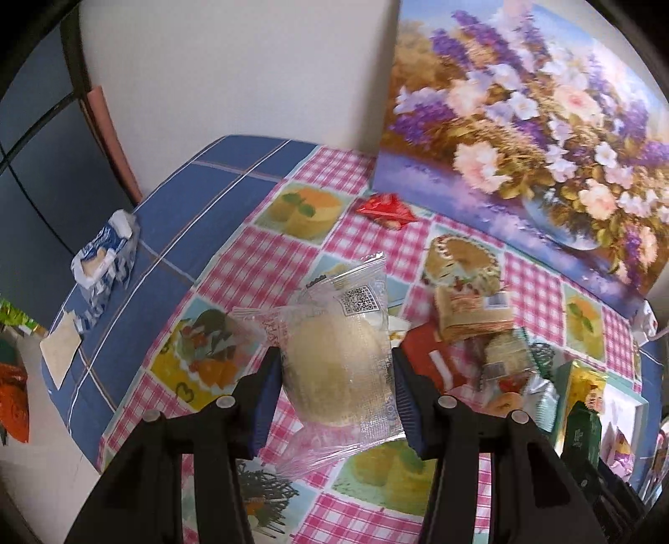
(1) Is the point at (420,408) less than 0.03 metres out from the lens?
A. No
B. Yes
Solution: A. No
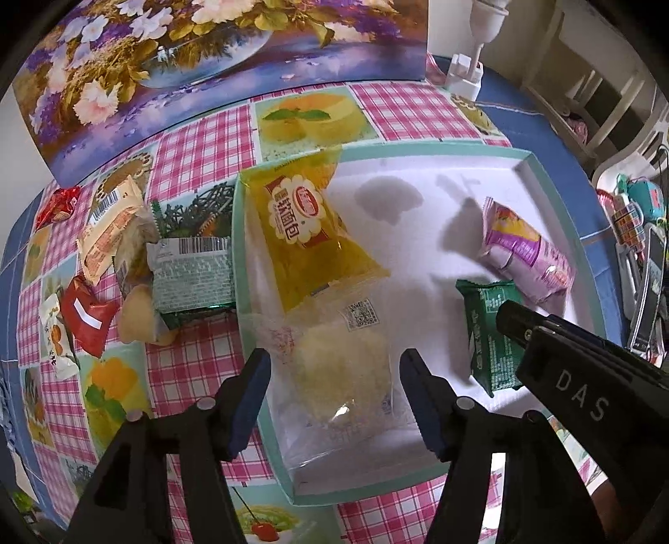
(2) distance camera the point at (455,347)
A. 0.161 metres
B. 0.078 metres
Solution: A. 0.161 metres
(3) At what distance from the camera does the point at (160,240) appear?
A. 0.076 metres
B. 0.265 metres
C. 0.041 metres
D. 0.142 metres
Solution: D. 0.142 metres
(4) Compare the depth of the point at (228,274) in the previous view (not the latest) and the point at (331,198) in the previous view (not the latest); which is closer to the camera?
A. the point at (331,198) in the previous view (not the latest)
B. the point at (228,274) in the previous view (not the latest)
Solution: B. the point at (228,274) in the previous view (not the latest)
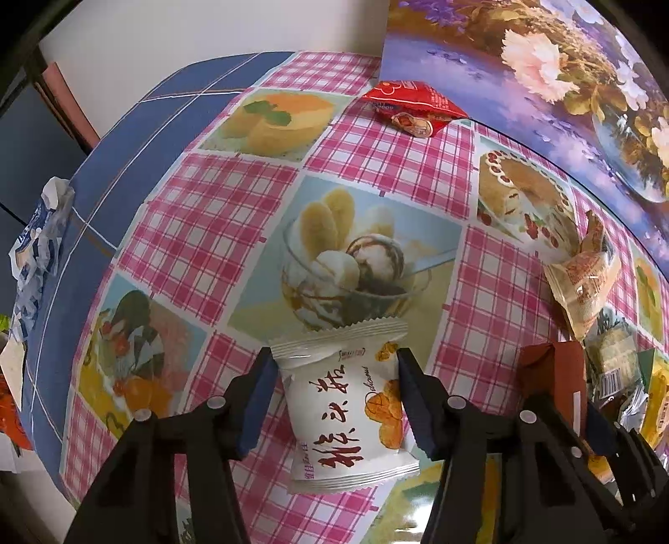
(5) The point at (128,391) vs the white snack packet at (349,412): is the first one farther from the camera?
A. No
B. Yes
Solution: B. Yes
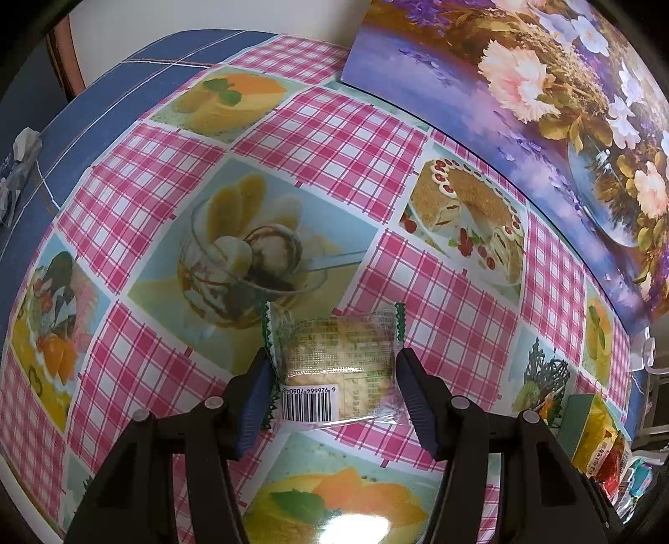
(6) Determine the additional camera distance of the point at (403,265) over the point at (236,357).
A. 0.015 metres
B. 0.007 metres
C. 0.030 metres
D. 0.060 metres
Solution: C. 0.030 metres
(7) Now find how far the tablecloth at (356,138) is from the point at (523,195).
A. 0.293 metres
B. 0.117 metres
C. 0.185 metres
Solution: C. 0.185 metres
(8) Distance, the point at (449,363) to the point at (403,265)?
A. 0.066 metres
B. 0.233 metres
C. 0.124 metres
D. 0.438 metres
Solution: A. 0.066 metres
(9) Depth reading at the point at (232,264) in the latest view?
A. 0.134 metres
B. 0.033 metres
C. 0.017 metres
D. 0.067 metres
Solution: A. 0.134 metres
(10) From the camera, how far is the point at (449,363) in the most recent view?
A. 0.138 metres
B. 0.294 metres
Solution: A. 0.138 metres
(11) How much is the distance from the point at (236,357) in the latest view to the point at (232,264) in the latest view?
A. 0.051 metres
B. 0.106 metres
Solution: A. 0.051 metres
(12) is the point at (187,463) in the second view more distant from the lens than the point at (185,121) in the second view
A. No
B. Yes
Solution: A. No
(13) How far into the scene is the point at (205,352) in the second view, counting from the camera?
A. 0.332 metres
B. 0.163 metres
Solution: B. 0.163 metres
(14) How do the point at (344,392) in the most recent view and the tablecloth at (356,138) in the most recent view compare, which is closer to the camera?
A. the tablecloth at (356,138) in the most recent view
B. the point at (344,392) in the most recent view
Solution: B. the point at (344,392) in the most recent view
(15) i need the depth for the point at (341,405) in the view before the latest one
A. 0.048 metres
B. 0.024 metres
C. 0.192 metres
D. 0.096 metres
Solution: D. 0.096 metres
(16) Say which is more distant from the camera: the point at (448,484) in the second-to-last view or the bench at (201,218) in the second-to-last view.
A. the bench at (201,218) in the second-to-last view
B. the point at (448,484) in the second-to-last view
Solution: A. the bench at (201,218) in the second-to-last view
